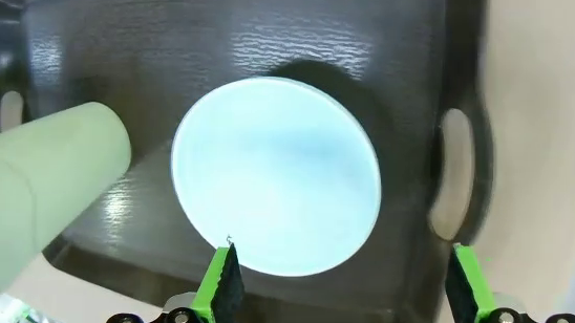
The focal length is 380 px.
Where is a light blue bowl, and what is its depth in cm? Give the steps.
Position in the image: (275, 167)
Edges: (185, 117), (369, 232)
Apparent span = √((369 - 185)² + (232 - 117)²) = 217 px
Real span ≈ 11.2 cm
Depth = focal length · real span / apparent span = 380 · 11.2 / 217 = 19.6 cm
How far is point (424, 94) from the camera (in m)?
0.222
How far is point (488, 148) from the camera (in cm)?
19.2
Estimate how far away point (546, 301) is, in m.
0.264
